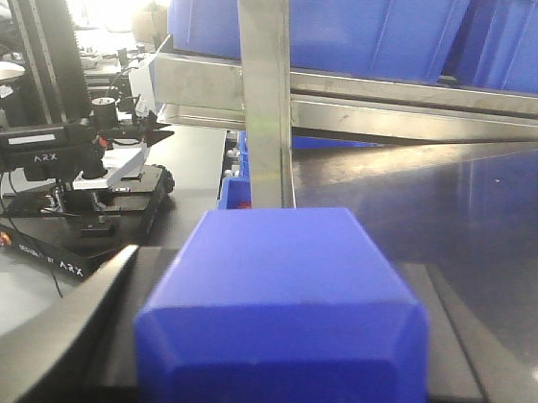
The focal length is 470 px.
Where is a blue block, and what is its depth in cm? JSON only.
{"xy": [294, 327], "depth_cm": 6.7}
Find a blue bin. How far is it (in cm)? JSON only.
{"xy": [390, 28], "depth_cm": 71.4}
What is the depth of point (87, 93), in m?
1.321
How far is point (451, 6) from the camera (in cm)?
70.9
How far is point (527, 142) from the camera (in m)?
0.687
